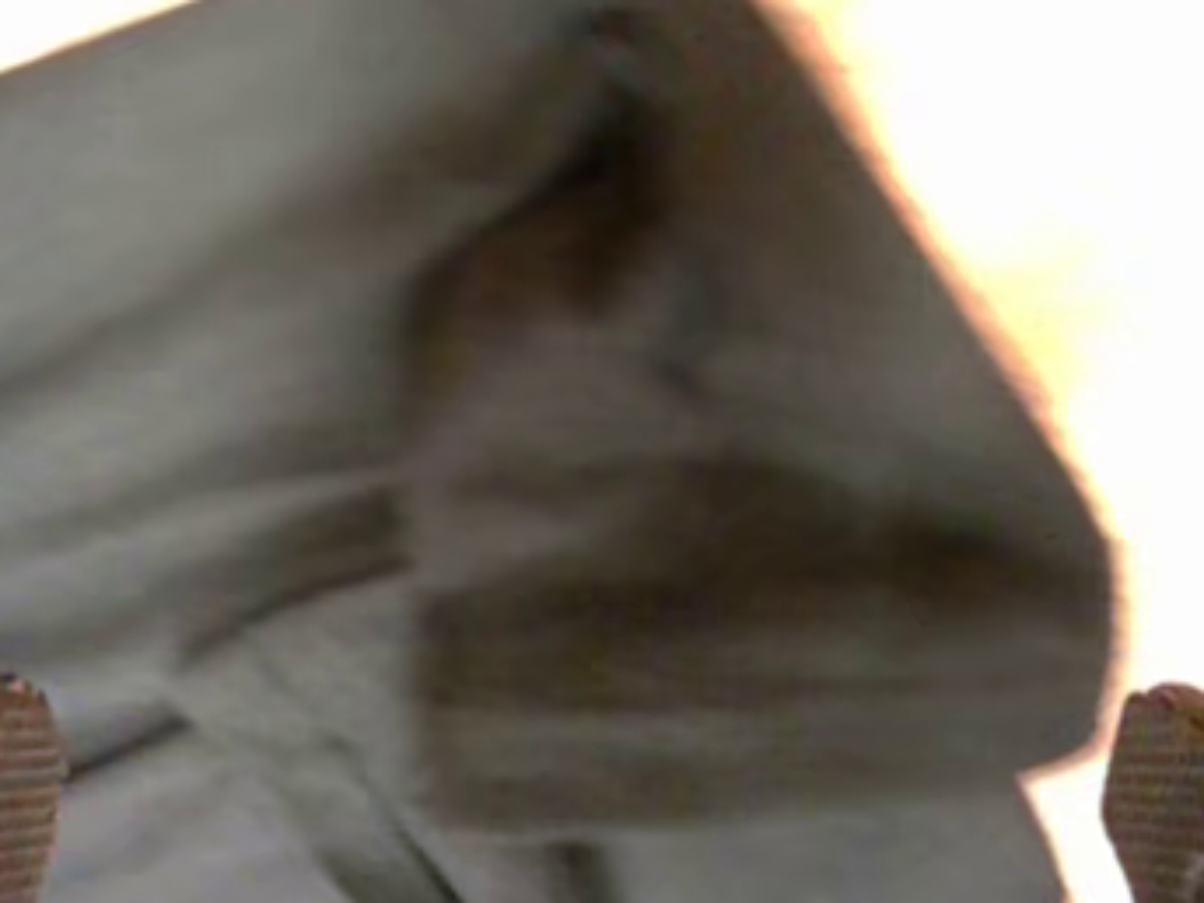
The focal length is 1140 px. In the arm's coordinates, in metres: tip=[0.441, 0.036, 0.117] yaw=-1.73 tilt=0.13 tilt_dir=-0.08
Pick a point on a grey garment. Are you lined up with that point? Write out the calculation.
Grey garment: at (348, 383)
Where the gripper would land: (591, 324)
Offset right in the picture ≈ -0.046 m
Offset up in the picture ≈ -0.015 m
Picture right, in the arm's axes = (cos(yaw), sin(yaw)) = (cos(-1.73), sin(-1.73)) = (-0.159, -0.987)
Picture up, in the arm's axes = (-sin(yaw), cos(yaw)) = (0.987, -0.159)
Move = offset right · picture right + offset up · picture up = -0.046 · (-0.159, -0.987) + (-0.015) · (0.987, -0.159) = (-0.007, 0.048) m
Goal = tip + move = (0.441, 0.036) + (-0.007, 0.048) = (0.434, 0.084) m
Length of the move = √((-0.007)² + 0.048²) = 0.049 m
Lined up (within 0.02 m)? 0.049 ≥ 0.02, so no
